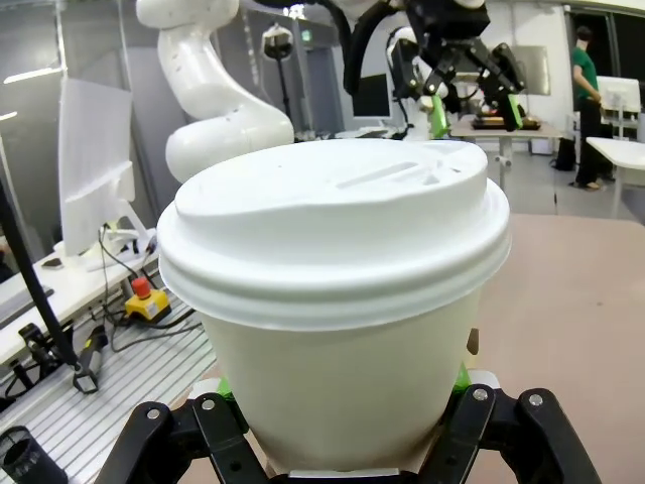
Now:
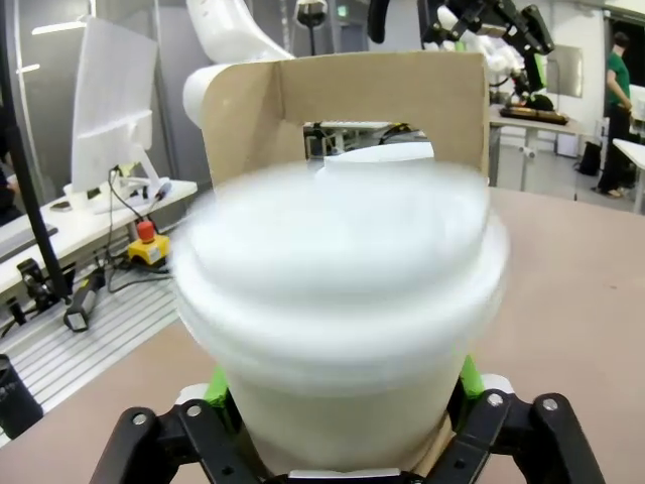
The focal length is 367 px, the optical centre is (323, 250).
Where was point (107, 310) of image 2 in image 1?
[114, 369]
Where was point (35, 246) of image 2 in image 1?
[34, 309]
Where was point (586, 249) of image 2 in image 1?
[570, 267]
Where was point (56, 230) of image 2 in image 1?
[53, 291]
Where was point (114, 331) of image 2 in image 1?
[124, 390]
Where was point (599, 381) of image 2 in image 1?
[591, 398]
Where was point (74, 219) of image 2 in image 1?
[67, 277]
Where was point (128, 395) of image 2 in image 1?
hidden
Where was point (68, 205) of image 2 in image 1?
[59, 262]
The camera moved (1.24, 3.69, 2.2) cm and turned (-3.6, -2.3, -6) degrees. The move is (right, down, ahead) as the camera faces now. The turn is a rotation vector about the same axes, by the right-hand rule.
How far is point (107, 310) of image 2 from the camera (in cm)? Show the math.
In image 1: (114, 369)
Lens distortion: too large to triangulate
Depth by eye ≈ 63.2 cm
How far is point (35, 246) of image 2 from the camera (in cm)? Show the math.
In image 1: (34, 309)
Lens distortion: too large to triangulate
Depth by eye ≈ 68.7 cm
